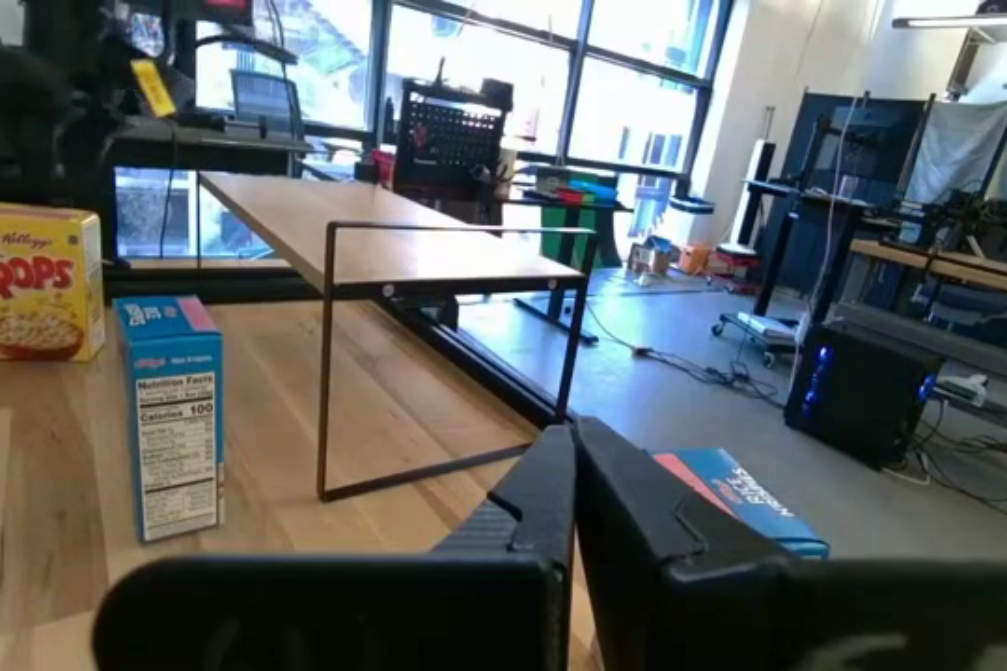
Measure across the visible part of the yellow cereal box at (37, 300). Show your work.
True span ≈ 12.6 cm
Opposite edges: (37, 207), (37, 358)
Span in pixels = 358 - 207 = 151 px
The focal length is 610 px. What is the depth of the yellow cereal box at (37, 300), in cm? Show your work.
Depth = focal length · true span / span in pixels = 610 · 12.6 / 151 = 50.9 cm
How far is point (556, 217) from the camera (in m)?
3.312
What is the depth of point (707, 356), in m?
3.511
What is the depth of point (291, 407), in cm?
49.8
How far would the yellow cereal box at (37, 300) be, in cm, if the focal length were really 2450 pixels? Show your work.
Depth = focal length · true span / span in pixels = 2450 · 12.6 / 151 = 204.4 cm
